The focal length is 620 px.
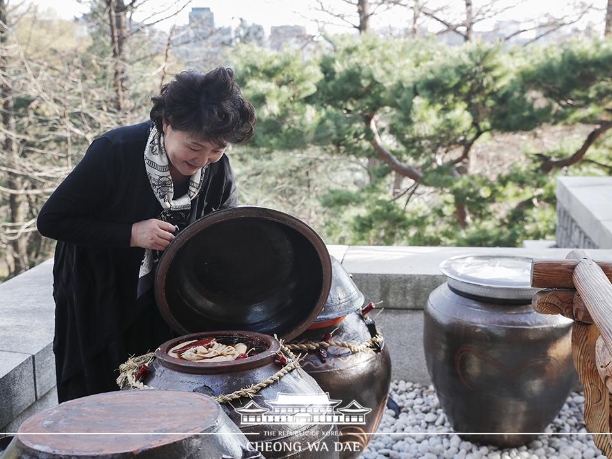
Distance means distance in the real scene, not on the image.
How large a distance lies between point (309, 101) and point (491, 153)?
7330mm

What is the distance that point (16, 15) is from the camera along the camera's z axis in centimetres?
1042

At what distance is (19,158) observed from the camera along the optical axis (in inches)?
377

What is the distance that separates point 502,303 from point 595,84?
623 centimetres

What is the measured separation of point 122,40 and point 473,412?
25.8 ft

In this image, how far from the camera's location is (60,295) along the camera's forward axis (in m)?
2.64

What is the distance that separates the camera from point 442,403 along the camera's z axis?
12.4ft

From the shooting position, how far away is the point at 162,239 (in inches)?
92.5

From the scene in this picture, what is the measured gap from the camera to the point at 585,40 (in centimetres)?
836

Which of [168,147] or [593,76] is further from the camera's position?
[593,76]

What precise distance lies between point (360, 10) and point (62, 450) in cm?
1224

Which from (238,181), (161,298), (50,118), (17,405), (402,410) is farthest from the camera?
(238,181)

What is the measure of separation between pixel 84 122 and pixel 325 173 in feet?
19.2

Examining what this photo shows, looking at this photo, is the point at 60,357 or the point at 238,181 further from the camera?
the point at 238,181

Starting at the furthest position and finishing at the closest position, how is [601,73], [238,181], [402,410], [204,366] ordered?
[238,181]
[601,73]
[402,410]
[204,366]

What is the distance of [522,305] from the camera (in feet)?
11.0

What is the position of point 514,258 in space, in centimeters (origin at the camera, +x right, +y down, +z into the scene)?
(127, 18, 380)

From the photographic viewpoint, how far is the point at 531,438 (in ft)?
12.1

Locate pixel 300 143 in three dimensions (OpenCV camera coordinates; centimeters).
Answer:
(-7, -122, 880)

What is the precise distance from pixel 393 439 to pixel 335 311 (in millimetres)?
1428

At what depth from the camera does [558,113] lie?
8.60 metres

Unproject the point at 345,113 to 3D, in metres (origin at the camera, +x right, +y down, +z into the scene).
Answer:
(0.60, -1.78, 9.57)

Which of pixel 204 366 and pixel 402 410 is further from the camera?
pixel 402 410
